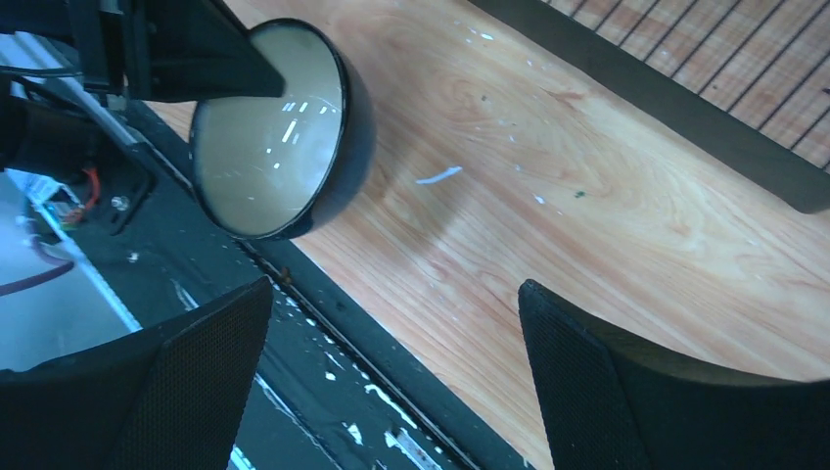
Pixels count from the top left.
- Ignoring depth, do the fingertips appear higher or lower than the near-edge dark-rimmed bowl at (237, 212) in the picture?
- lower
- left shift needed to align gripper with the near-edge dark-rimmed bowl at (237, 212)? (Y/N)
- Y
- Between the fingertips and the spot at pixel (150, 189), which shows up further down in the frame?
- the fingertips
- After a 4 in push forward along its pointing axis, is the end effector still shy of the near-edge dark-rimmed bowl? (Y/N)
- N
